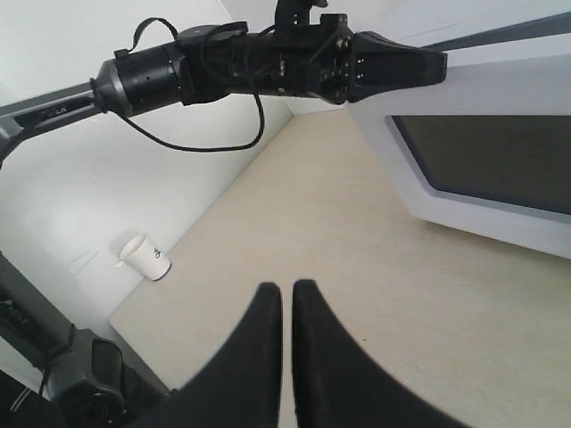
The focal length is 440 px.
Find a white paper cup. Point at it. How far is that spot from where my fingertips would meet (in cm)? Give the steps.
Where the fingertips would meet: at (282, 313), depth ≈ 12.0 cm
White paper cup: at (141, 254), depth ≈ 93.8 cm
Forward = object depth - fingertip depth = 93.8 - 12.0 = 81.8 cm
Right of the fingertips ≈ -30.3 cm
Down from the fingertips ≈ 9.2 cm
Straight-line distance = √(forward² + right² + down²) = √(81.8² + (-30.3)² + 9.2²) = 87.7 cm
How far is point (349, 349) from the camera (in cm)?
8.2
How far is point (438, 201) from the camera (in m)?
0.560
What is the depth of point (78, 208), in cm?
91.9
